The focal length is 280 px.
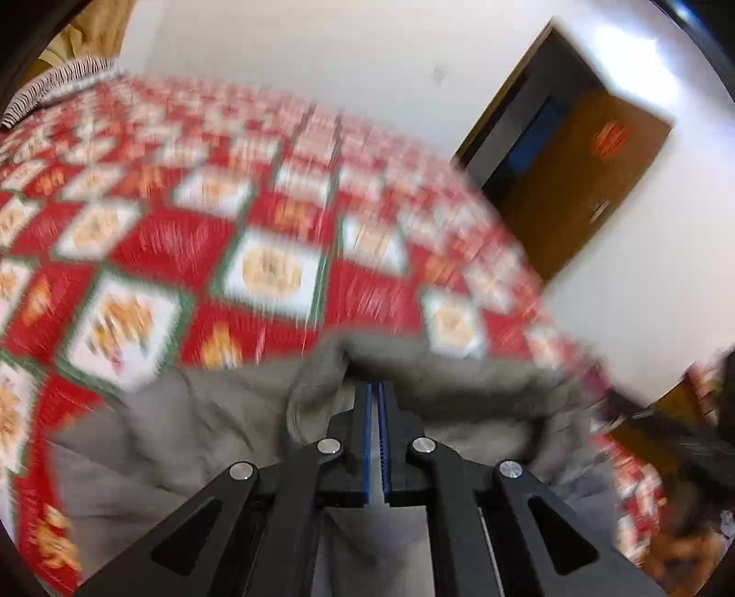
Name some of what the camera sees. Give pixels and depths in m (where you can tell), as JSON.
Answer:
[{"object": "grey padded jacket", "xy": [184, 436]}, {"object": "brown door", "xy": [579, 184], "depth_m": 1.455}]

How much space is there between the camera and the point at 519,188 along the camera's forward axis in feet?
6.649

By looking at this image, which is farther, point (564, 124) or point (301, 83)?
point (564, 124)

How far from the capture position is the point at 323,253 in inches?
9.43

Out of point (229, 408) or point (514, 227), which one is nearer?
point (229, 408)

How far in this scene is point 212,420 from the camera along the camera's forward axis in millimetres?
117

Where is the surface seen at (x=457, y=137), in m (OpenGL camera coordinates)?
(0.609, 1.227, -1.604)

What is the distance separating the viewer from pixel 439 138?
1604 mm

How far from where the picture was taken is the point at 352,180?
0.368 meters

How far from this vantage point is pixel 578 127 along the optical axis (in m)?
1.381

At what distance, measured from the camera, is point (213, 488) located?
52 mm

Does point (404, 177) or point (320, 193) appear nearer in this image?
point (320, 193)

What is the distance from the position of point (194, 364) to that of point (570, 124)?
2.683 meters

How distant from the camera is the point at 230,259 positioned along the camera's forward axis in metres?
0.187

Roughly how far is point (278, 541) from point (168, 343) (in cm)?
13.6

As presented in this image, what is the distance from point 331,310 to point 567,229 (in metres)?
2.072

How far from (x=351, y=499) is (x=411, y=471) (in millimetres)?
18

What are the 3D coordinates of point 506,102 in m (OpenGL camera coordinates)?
(1.618, 2.518, -2.330)
